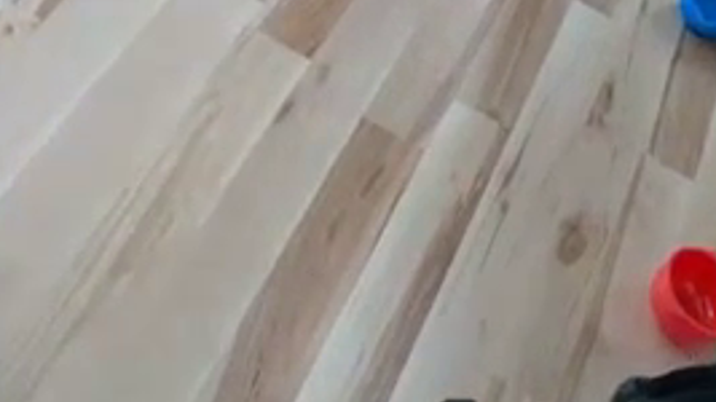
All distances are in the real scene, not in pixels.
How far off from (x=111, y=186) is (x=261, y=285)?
0.310 feet

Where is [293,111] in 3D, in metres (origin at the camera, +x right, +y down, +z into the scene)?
(-0.036, -0.052, 0.538)

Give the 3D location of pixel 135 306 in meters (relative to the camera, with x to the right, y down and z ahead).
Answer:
(-0.110, 0.055, 0.456)

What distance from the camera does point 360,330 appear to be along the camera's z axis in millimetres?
477

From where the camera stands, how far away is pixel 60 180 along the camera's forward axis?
1.576ft

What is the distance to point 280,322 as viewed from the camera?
46.9cm

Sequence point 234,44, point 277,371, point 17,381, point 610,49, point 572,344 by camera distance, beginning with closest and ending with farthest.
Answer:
point 17,381 → point 277,371 → point 572,344 → point 234,44 → point 610,49

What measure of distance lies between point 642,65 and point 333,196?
0.273 metres

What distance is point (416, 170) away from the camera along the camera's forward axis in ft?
1.767

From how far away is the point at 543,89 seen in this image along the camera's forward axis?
59.8 centimetres

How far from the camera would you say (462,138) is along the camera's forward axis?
560 millimetres

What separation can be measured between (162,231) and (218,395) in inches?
3.71

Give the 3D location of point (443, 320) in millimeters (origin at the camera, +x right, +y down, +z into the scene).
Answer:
(50, 68, 492)

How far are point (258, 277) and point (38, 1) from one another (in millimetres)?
204

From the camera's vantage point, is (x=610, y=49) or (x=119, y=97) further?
(x=610, y=49)

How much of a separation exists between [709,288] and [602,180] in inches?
4.00

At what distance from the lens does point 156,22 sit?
54.5 centimetres

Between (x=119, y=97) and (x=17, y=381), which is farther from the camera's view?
(x=119, y=97)

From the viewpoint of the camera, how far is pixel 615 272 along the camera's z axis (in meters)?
0.537

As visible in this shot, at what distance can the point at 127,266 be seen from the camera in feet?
1.526

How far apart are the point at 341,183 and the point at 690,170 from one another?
25.6 centimetres

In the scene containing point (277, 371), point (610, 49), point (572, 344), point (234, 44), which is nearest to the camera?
point (277, 371)

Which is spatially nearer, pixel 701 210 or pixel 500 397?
pixel 500 397
